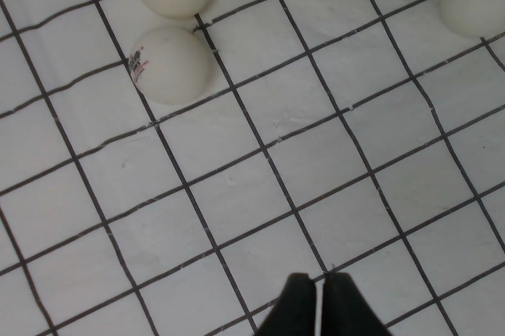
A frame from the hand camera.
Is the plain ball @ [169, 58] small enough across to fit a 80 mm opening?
yes
